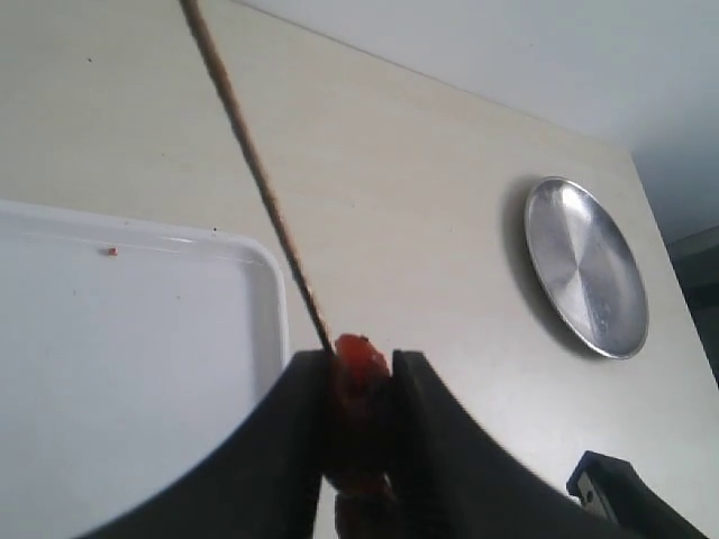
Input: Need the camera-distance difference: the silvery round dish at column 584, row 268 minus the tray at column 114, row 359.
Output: about 12.6 in
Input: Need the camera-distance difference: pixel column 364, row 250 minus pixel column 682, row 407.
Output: about -7.8 in
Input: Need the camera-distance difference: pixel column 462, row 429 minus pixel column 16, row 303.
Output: about -7.1 in
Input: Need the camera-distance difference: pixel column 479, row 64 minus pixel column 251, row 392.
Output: about 10.0 in
